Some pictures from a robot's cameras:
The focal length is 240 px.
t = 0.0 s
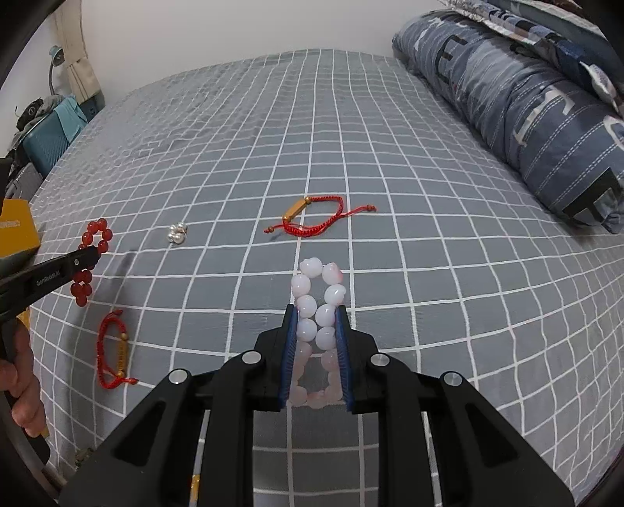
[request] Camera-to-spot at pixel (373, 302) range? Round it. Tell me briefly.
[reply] Roughly 8 inches.
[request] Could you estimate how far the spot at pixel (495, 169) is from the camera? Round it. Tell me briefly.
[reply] Somewhere near 13 inches.
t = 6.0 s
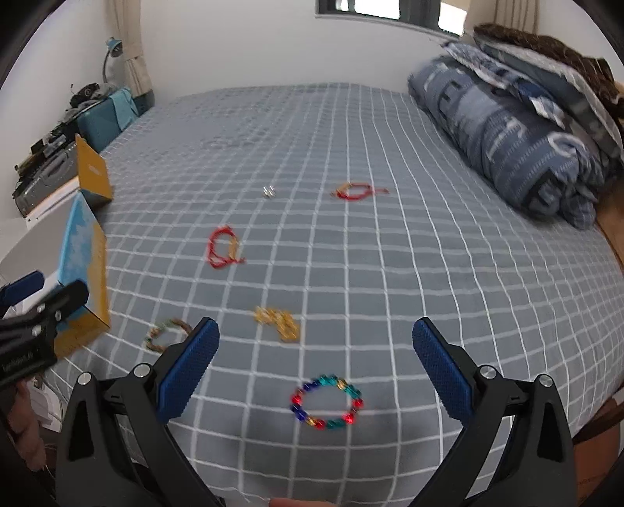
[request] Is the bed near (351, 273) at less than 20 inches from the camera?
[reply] Yes.
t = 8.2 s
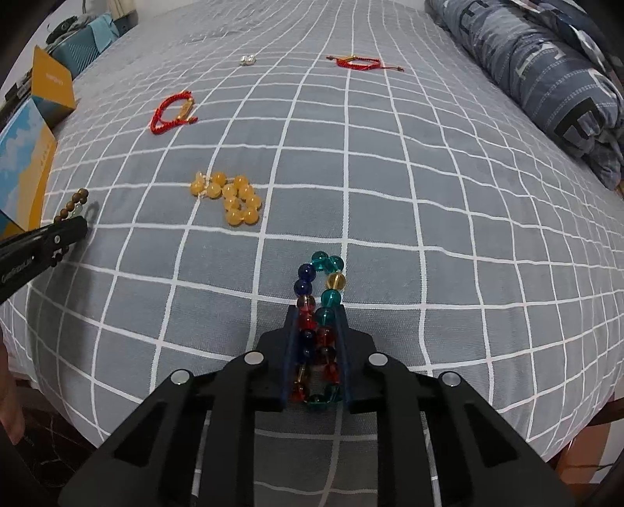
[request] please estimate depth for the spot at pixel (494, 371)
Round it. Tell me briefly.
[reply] 4 inches.
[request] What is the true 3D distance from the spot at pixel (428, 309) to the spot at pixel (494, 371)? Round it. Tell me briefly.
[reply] Best guess: 3 inches.
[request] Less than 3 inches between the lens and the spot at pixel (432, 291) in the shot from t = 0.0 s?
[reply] No.
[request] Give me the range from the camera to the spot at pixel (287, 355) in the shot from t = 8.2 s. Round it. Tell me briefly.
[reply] 3 inches from the camera.
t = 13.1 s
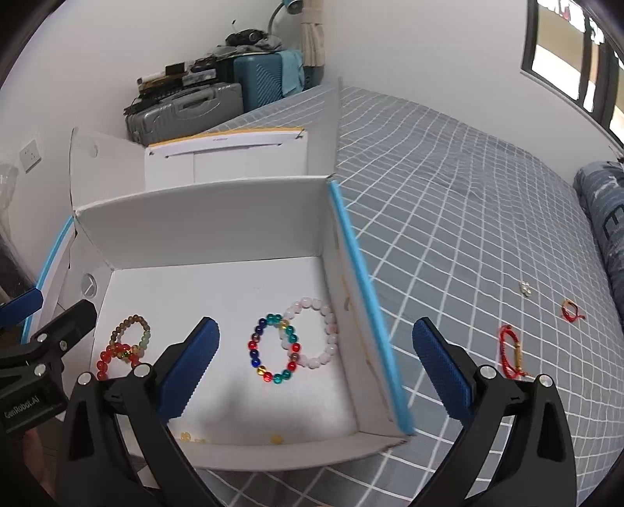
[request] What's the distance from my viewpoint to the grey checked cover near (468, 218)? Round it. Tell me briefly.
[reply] Approximately 17 inches.
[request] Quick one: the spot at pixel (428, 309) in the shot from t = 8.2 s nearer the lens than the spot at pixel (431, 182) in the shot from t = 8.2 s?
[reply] Yes.
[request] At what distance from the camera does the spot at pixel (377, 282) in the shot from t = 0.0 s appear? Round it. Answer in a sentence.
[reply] It's about 8 inches away.
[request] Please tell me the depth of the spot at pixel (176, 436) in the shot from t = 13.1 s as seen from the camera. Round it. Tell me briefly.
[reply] Close to 6 inches.
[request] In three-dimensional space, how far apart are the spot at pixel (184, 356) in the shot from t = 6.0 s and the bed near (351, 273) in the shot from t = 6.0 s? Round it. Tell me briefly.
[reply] Somewhere around 10 inches.
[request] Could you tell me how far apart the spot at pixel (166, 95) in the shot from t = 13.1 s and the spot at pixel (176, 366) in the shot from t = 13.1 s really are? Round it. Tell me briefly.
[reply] Close to 38 inches.
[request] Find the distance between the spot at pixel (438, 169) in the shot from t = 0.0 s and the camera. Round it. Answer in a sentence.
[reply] The spot at pixel (438, 169) in the shot from t = 0.0 s sits about 13 inches away.
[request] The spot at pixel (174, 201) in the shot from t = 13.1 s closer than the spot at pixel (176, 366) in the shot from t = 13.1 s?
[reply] No.
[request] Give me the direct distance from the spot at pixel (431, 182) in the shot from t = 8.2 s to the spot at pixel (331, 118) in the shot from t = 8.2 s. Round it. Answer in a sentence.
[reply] That's roughly 4 inches.
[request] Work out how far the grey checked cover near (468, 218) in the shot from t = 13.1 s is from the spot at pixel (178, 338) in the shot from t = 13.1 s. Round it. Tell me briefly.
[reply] roughly 21 inches
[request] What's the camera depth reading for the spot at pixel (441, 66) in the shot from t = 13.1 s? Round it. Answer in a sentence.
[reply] The spot at pixel (441, 66) in the shot from t = 13.1 s sits about 28 inches away.
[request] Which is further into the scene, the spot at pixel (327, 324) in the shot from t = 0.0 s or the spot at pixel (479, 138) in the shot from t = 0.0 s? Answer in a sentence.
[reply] The spot at pixel (479, 138) in the shot from t = 0.0 s, it's more distant.
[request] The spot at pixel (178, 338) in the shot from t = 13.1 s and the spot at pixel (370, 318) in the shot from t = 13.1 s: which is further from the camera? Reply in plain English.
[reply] Farther: the spot at pixel (178, 338) in the shot from t = 13.1 s
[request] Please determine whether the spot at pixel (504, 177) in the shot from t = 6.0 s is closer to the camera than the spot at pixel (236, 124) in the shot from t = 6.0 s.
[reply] Yes.
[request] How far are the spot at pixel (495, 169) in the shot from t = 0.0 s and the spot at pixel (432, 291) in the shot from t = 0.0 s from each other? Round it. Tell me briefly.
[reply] Around 13 inches, point to point.
